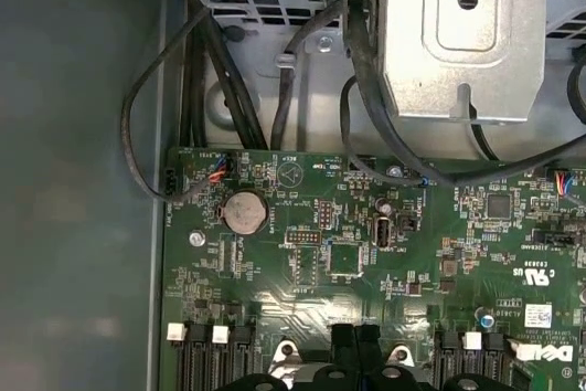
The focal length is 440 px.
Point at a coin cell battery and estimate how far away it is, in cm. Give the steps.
Location: (245, 211)
Endpoints: (226, 226), (264, 197)
Size in the image = sqrt((264 - 226)^2 + (226 - 197)^2) = 48 px
Real size ≈ 2.2 cm
Depth = focal length * real size / size in the image = 440 * 2.2 / 48 = 20.2 cm
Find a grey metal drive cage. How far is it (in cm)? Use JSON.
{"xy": [466, 14], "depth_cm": 13.0}
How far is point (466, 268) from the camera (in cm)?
21.3
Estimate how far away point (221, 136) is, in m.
0.23
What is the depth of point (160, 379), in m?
0.21
